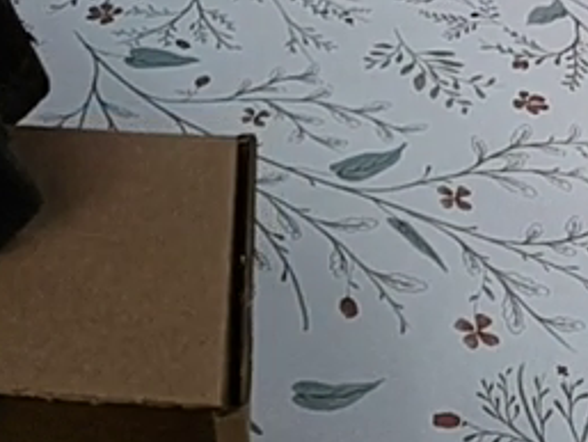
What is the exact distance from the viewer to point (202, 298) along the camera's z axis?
0.120m

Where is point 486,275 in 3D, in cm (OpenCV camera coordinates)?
(6.6, 1.9, 26.2)

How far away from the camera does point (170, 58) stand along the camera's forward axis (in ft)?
1.121

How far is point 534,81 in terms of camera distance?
352mm

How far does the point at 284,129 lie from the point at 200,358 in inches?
8.10

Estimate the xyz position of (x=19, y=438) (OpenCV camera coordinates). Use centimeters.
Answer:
(-7.6, 6.2, 20.4)

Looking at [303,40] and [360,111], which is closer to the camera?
[360,111]

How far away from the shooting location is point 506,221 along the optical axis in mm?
282

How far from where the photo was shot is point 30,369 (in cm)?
11.0

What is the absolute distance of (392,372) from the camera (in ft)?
0.762

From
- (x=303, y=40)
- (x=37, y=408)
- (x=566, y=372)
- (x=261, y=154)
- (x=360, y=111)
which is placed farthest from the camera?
(x=303, y=40)

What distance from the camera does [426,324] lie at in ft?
0.809

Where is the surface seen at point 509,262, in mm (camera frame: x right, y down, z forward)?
(75, 15, 267)

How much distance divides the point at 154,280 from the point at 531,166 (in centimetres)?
22.1

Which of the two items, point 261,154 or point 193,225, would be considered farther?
point 261,154

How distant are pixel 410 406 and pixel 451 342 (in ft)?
0.094

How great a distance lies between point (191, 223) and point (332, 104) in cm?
20.5

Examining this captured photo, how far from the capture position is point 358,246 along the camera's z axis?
26.9 cm

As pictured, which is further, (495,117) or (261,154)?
(495,117)

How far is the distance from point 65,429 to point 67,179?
10.1 cm

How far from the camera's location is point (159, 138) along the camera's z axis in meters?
0.143

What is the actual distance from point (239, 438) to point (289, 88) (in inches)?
9.21

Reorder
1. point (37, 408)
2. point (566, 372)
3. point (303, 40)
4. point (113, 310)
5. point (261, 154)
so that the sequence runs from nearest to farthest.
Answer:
point (113, 310) → point (37, 408) → point (566, 372) → point (261, 154) → point (303, 40)
